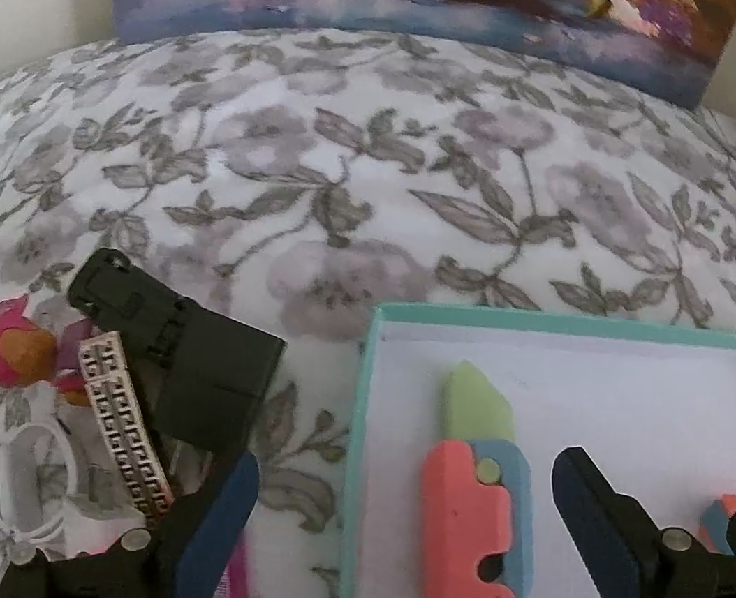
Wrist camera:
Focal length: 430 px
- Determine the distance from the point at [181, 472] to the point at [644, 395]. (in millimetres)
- ~212mm
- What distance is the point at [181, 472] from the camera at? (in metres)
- ~0.150m
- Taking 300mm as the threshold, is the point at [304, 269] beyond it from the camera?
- no
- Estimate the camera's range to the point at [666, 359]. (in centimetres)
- ~18.0cm
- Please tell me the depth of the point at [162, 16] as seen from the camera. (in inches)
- ~12.4in
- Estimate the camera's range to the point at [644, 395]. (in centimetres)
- ~17.2cm
